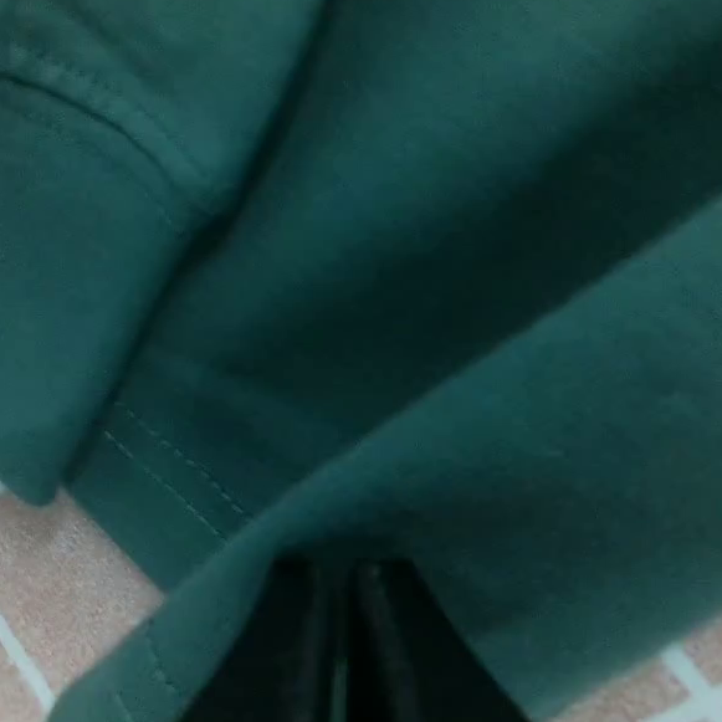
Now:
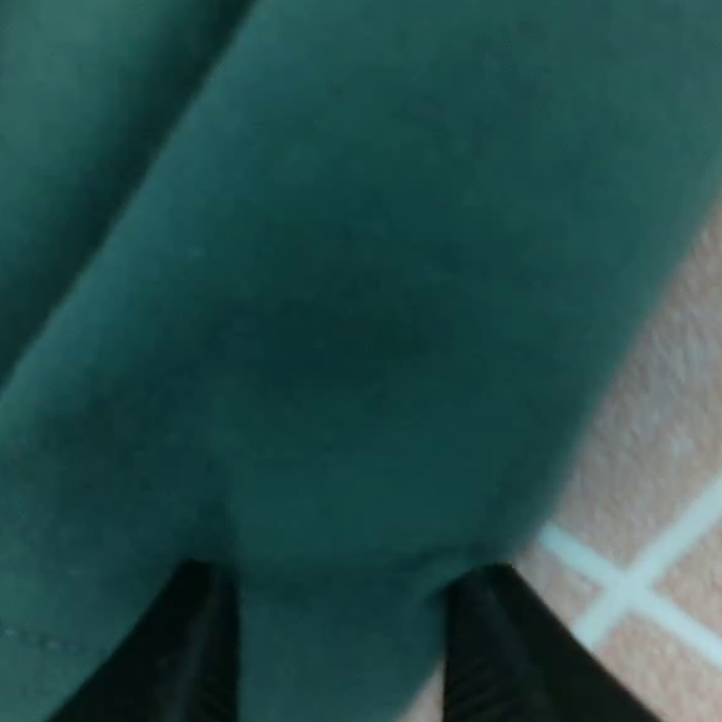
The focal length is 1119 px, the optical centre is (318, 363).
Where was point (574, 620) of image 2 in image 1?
[652, 712]
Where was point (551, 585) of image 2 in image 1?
[643, 676]
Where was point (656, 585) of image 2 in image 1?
out of view
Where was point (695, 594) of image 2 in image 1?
out of view
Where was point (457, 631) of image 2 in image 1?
on the gripper
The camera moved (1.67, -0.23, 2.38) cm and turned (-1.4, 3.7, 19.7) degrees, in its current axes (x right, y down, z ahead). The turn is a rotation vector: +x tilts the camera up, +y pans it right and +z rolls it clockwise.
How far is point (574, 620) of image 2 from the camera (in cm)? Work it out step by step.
Same point in image 1: (652, 712)
Lens distortion: small
With the camera's turn undone = (652, 712) rotated by (1.4, -3.7, -19.7) degrees = (665, 559)
Disparity in x = 665 - 574 = 91 px
Pixels from centre = 665 - 318 = 347 px
Depth = (focal length * move right - pixels from centre * move ahead) / disparity = (1119 * 1.67 - 347 * 2.38) / 91 = (1868.73 - 825.86) / 91 = 1042.87 / 91 = 11.5 cm
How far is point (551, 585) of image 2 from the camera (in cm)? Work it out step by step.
Same point in image 1: (643, 676)
Lens distortion: small
With the camera's turn undone = (643, 676) rotated by (1.4, -3.7, -19.7) degrees = (645, 529)
Disparity in x = 645 - 551 = 94 px
Pixels from centre = 645 - 318 = 327 px
Depth = (focal length * move right - pixels from centre * move ahead) / disparity = (1119 * 1.67 - 327 * 2.38) / 94 = (1868.73 - 778.26) / 94 = 1090.47 / 94 = 11.6 cm
